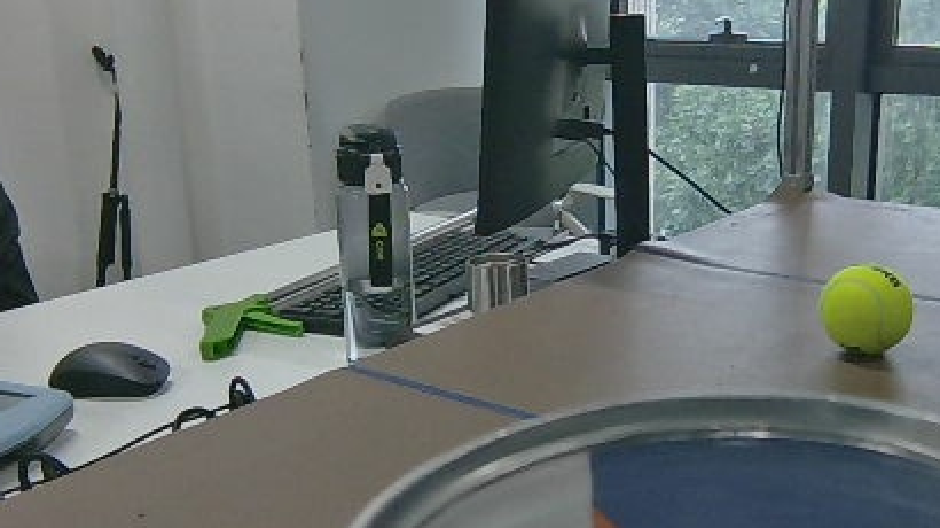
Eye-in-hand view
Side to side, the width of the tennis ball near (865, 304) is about 6 centimetres.
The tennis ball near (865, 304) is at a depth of 76 centimetres.
